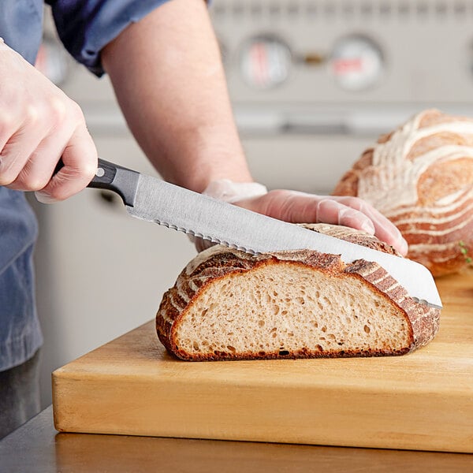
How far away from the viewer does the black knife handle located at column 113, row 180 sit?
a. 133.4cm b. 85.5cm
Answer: b. 85.5cm
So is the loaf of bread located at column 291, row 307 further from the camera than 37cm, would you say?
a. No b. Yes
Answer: b. Yes
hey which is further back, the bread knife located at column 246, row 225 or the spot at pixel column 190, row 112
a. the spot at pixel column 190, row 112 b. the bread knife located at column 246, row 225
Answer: a. the spot at pixel column 190, row 112
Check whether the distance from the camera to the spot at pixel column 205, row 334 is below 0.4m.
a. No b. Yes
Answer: a. No
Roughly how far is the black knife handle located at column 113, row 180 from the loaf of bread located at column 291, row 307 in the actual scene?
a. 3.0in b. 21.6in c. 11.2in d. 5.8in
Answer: d. 5.8in
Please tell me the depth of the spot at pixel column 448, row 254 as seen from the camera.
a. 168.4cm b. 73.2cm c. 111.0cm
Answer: c. 111.0cm
